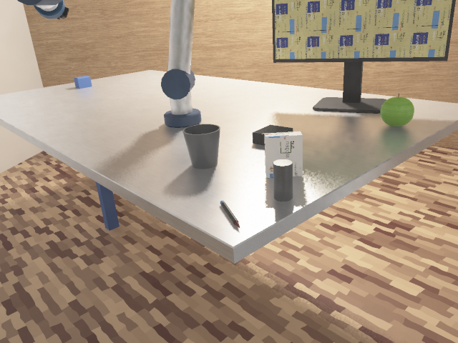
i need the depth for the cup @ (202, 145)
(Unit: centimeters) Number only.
83.8
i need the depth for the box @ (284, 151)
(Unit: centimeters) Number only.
77.5
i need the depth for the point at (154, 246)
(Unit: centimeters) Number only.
213.5
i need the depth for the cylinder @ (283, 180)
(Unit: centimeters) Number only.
68.2
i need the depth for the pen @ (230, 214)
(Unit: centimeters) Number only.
65.2
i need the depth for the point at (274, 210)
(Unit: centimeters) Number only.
67.0
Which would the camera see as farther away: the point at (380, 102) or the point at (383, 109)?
point at (380, 102)
